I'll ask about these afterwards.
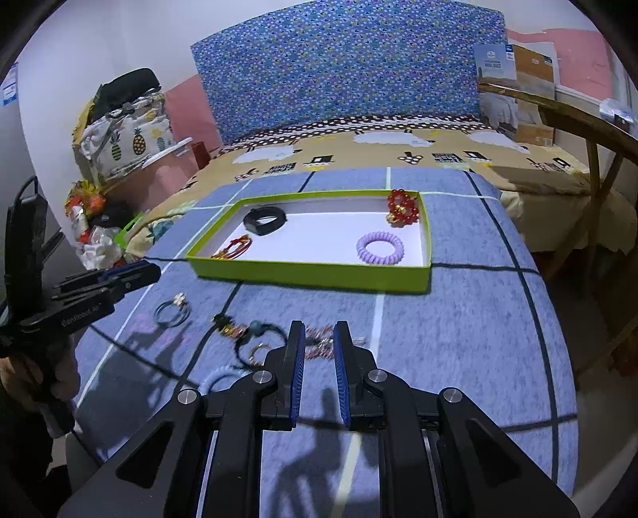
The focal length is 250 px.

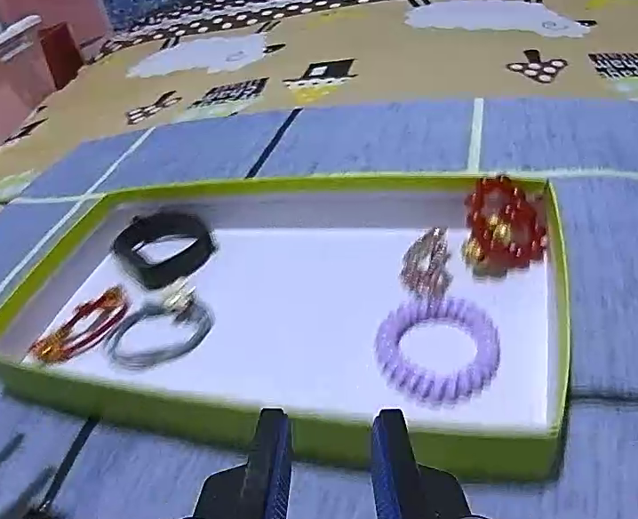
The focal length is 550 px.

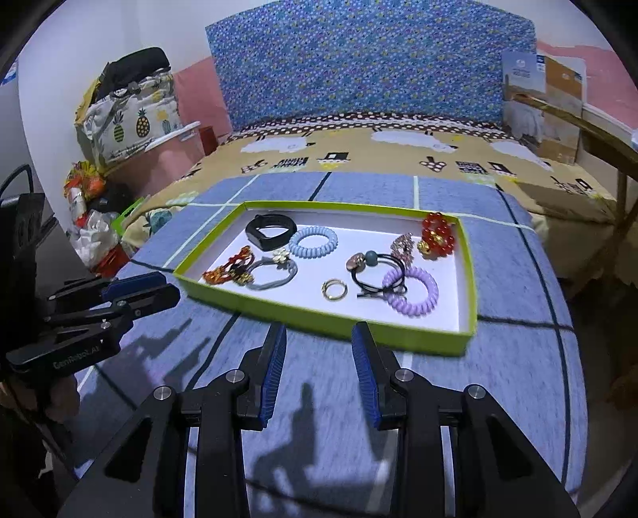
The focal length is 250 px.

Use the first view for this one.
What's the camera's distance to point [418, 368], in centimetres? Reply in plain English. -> Roughly 16.1 cm.
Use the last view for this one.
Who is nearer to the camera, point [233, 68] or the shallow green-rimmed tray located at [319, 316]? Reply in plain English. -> The shallow green-rimmed tray located at [319, 316] is closer to the camera.
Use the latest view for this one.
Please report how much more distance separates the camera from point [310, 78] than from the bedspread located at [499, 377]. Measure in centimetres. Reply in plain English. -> Roughly 97.7 cm.
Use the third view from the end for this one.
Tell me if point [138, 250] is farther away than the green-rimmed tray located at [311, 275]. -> Yes
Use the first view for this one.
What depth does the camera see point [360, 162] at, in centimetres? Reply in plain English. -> Somewhere near 70.9 cm.
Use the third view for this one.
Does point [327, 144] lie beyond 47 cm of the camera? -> Yes
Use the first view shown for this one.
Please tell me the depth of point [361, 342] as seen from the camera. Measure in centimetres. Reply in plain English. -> Estimated at 19.0 cm.
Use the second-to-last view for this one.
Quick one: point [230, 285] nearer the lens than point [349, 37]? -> Yes
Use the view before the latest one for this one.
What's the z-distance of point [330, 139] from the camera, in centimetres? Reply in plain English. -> Roughly 40.9 cm.
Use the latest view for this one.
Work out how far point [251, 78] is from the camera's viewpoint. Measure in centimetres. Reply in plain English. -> The camera is 114.5 cm from point [251, 78].
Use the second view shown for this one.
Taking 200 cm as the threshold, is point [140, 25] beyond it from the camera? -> No
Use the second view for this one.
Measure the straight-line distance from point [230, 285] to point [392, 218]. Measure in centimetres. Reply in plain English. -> Roughly 9.5 cm.
